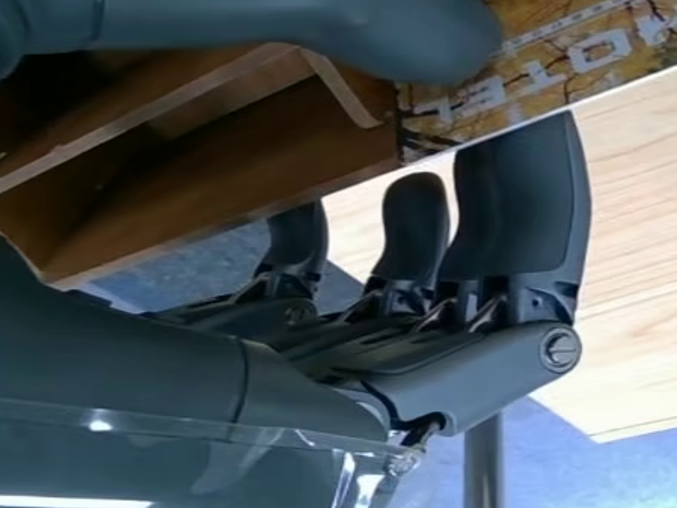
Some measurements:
[INFO] lens-to-point (656, 362) distance: 39 cm.
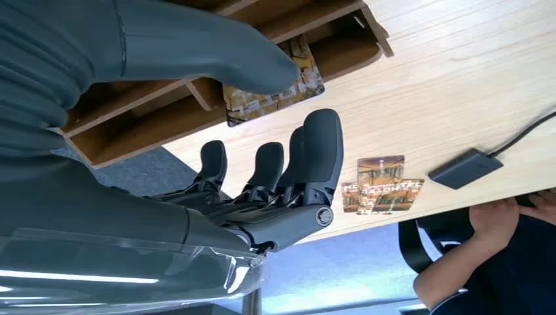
[INFO] lens-to-patterned card at (280, 103) distance: 17 cm.
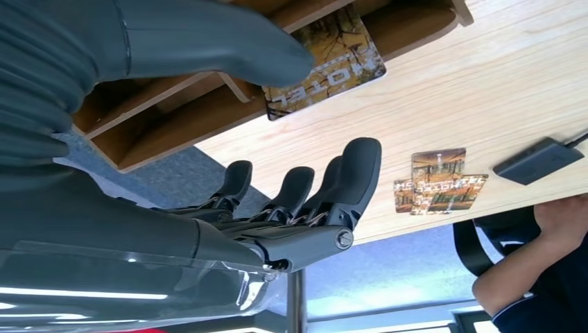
[INFO] lens-to-point (440, 94) distance: 30 cm.
